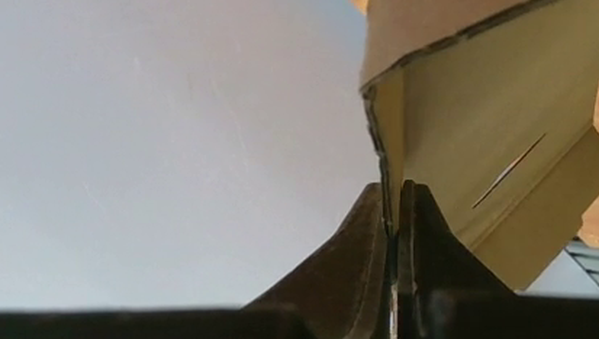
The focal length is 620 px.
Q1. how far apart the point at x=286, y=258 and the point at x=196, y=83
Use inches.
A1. My estimate is 8.8 in.

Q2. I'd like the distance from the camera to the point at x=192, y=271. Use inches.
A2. 28.3 in from the camera.

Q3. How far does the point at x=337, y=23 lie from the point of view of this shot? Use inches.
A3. 28.9 in from the camera.

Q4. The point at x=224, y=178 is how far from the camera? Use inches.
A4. The depth is 28.5 in.

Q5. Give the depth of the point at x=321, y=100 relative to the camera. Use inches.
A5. Roughly 28.8 in from the viewpoint.

